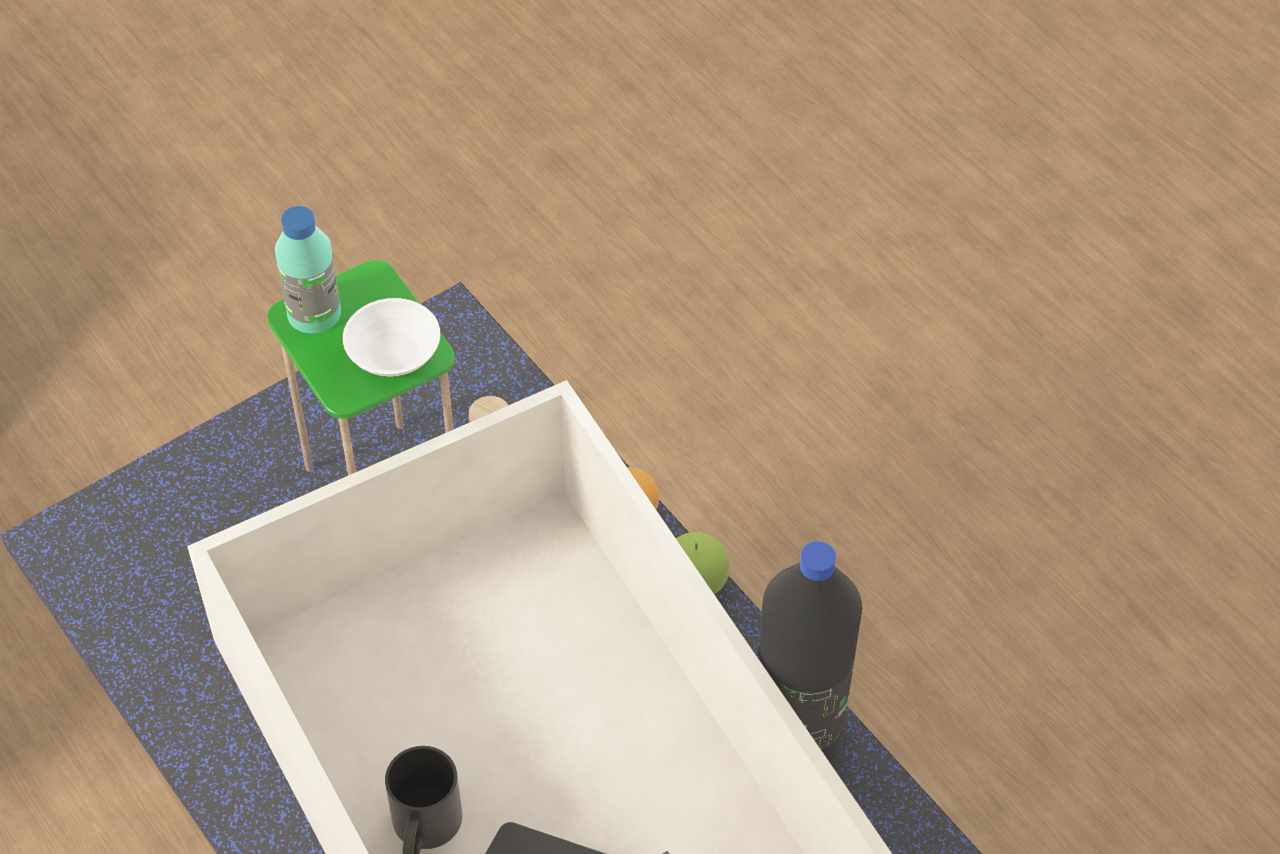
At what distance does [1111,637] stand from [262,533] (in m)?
1.355

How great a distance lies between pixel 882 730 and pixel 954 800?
13.2 centimetres

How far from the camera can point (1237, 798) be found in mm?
2878

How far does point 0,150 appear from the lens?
3546 mm

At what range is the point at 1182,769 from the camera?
9.522 feet

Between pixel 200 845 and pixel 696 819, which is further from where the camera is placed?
pixel 200 845

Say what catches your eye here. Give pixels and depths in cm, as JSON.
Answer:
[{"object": "bowl", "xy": [391, 336], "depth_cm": 212.6}, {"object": "mug", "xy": [423, 798], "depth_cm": 211.6}]

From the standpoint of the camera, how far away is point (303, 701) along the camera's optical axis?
218.2 centimetres

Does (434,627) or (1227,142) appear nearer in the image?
(434,627)

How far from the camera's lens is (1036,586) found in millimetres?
3068

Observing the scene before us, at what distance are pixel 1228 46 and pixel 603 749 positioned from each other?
6.776 ft

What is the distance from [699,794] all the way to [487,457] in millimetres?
388

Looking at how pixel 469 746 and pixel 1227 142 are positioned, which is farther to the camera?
pixel 1227 142

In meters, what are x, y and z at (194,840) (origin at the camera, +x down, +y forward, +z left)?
(0.522, 2.837, 0.562)

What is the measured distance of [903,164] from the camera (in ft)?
11.601

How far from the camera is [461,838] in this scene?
2.095 m

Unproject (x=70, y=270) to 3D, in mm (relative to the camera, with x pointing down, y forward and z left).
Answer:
(-237, 3398, 861)

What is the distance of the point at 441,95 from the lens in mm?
3622
